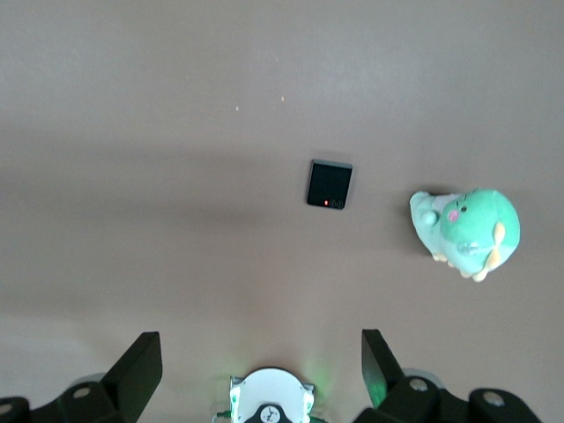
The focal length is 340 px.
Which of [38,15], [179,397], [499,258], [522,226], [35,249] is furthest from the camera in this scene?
[179,397]

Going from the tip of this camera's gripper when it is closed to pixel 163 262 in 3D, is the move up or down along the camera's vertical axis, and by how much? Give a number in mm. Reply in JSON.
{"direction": "down", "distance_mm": 39}

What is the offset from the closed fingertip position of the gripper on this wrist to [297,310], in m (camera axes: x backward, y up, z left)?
(-0.543, -0.143, -0.038)

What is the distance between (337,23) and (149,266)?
56.6 cm

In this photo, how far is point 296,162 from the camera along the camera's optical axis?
0.61 m

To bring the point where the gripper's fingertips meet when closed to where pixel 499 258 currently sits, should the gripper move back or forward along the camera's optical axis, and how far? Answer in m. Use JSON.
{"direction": "forward", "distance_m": 0.297}

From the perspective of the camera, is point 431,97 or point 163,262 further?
point 163,262

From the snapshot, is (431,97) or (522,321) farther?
(522,321)

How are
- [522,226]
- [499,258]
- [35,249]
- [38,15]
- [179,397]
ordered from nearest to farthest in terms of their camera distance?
[499,258] → [38,15] → [522,226] → [35,249] → [179,397]

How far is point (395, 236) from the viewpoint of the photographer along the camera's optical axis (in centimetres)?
65.2

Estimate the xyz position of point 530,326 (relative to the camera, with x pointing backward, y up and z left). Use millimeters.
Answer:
(-701, -236, -512)

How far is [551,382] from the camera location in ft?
2.43

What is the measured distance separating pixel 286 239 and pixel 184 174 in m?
0.23

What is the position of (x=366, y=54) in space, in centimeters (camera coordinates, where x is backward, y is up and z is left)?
(-55.8, 26.1, -13.5)

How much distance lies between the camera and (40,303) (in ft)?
2.37

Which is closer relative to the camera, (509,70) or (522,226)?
(509,70)

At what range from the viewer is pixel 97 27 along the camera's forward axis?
1.832 ft

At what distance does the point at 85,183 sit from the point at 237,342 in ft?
1.46

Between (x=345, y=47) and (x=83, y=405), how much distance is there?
0.59 meters

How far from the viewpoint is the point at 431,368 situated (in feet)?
2.43

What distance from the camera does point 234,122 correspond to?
0.60 m

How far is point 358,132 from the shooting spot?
1.957 feet

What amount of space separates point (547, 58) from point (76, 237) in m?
0.90

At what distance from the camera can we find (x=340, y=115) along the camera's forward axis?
0.59 m

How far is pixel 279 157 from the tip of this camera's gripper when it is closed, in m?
0.48

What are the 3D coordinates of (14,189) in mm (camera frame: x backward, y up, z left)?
(-645, 46, 515)

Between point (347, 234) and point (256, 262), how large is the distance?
18.5 centimetres
